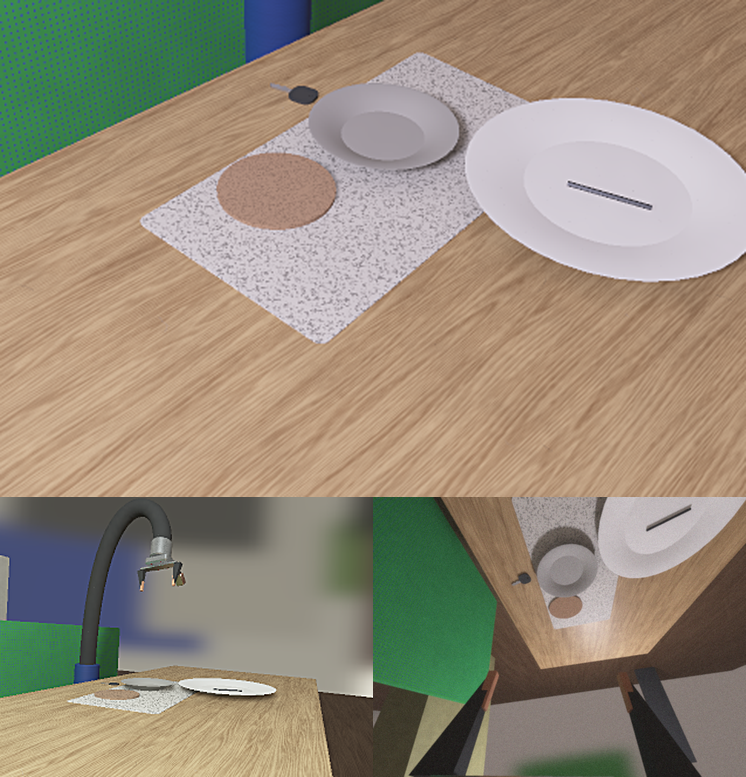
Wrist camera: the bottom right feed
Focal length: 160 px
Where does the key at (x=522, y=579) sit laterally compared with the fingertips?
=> 9.0 cm left
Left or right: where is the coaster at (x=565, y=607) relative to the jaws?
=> right
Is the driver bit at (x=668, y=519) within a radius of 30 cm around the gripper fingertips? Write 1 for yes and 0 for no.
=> 0
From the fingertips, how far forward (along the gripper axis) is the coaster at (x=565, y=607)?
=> about 34.2 cm
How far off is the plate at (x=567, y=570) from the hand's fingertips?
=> about 30.7 cm
